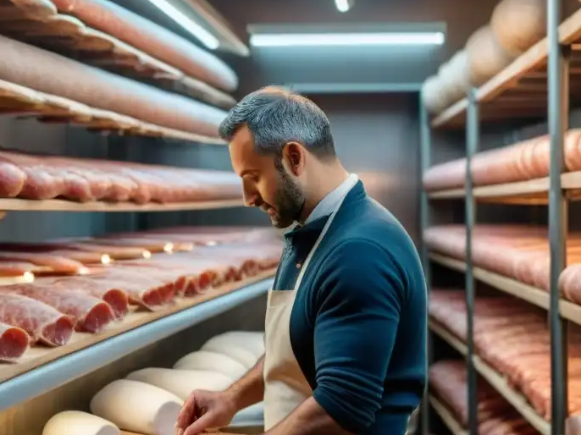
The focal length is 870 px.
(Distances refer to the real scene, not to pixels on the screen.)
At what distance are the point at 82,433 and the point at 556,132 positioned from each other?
195 cm

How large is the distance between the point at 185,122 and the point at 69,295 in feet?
7.23

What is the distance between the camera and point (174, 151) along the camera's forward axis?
6.49 metres

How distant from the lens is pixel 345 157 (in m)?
6.62

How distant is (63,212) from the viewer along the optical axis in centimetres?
463

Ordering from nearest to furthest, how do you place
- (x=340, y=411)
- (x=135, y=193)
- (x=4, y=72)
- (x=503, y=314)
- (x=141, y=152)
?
(x=340, y=411), (x=4, y=72), (x=135, y=193), (x=503, y=314), (x=141, y=152)

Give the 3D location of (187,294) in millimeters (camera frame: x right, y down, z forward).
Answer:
(-393, 296, 3316)

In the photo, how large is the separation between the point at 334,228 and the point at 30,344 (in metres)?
0.82

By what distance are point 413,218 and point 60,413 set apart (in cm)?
420

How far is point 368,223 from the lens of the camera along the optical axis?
201 cm

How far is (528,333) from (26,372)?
312 centimetres

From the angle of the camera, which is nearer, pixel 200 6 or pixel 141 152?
pixel 200 6

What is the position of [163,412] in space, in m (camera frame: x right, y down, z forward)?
(-0.43, 0.66, 2.95)

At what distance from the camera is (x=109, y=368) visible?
357cm

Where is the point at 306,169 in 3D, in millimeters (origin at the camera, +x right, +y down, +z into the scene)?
(38, -115, 2092)

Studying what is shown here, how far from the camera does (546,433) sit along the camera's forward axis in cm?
325

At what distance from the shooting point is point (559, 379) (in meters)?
3.13

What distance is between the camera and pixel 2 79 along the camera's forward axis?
8.96ft

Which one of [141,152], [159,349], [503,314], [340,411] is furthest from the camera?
[141,152]

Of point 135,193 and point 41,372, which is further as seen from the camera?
point 135,193

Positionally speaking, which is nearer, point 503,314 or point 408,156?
point 503,314

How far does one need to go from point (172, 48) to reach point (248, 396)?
2.30m

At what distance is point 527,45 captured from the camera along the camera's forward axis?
151 inches
